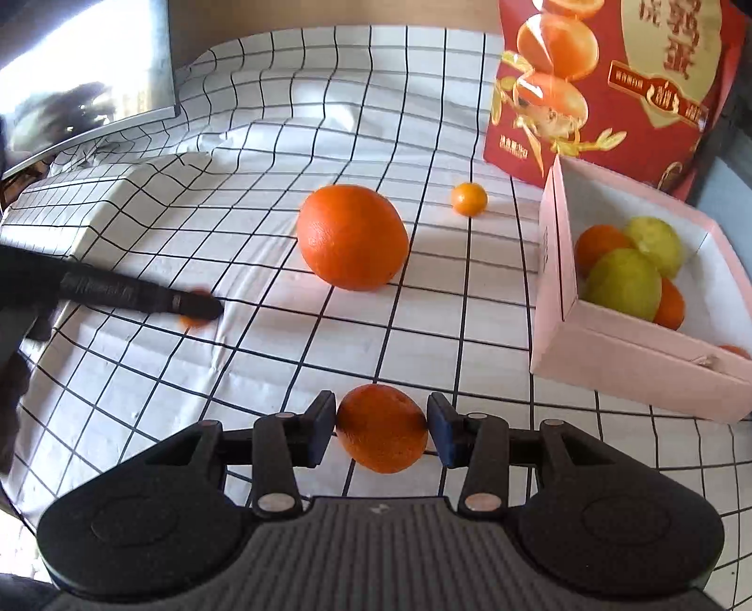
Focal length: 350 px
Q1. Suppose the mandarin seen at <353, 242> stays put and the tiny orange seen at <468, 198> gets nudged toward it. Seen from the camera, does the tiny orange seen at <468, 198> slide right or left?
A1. left

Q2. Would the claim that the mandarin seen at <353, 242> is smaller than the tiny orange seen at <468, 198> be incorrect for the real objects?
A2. yes

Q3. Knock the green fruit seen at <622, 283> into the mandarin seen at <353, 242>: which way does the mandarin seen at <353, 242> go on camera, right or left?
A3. left

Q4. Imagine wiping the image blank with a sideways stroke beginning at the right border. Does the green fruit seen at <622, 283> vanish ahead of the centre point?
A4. yes

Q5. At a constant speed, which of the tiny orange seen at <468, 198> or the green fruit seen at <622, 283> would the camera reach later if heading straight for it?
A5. the tiny orange

